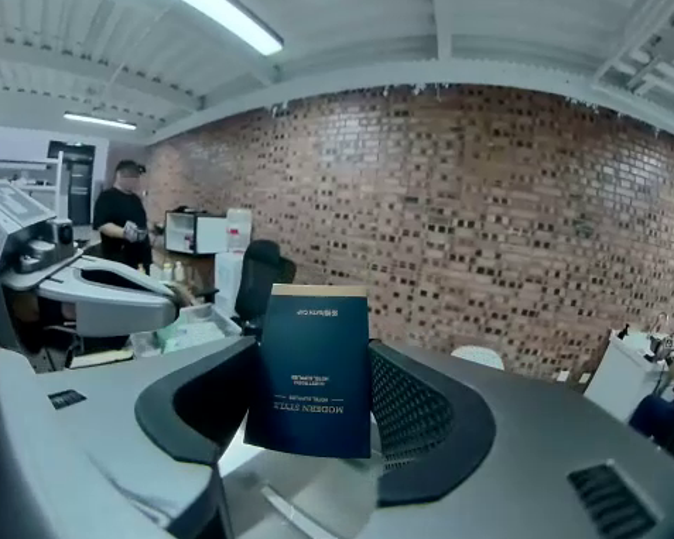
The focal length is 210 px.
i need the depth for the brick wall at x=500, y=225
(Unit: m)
About 1.58 m.
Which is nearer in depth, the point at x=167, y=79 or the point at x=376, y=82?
The point at x=376, y=82.
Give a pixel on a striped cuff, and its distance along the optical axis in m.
Striped cuff not visible.
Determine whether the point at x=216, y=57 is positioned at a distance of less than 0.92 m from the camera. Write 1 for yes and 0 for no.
0
